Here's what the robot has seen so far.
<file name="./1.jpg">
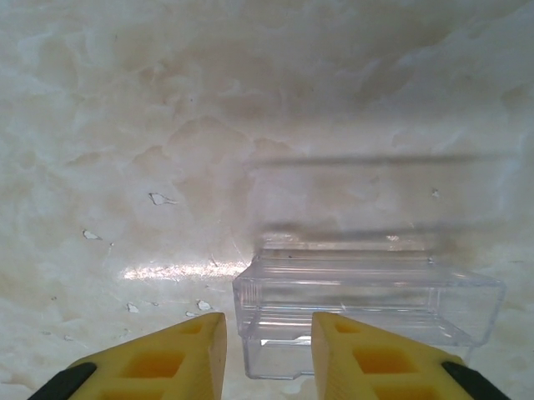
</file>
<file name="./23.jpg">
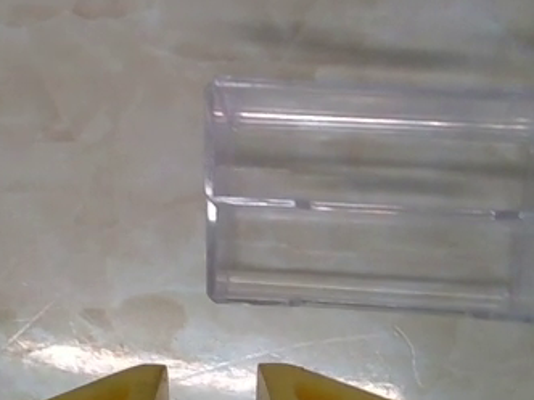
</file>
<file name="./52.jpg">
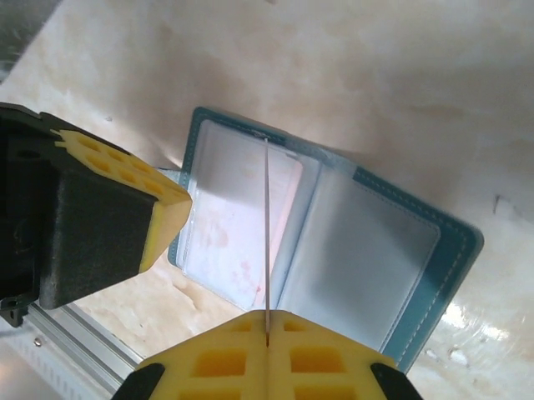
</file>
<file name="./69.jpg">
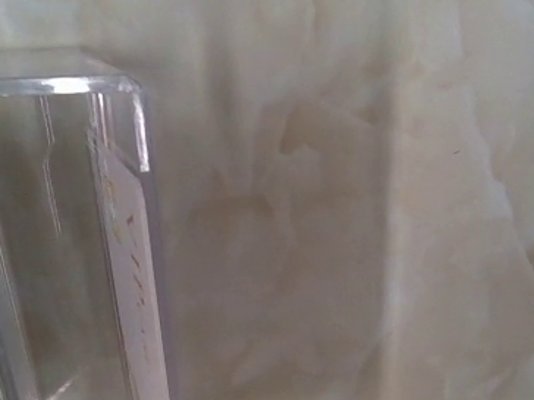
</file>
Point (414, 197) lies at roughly 15.2 centimeters from the camera.
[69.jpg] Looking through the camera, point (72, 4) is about 13.5 centimeters away.
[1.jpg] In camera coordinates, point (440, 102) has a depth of 16.3 centimeters.
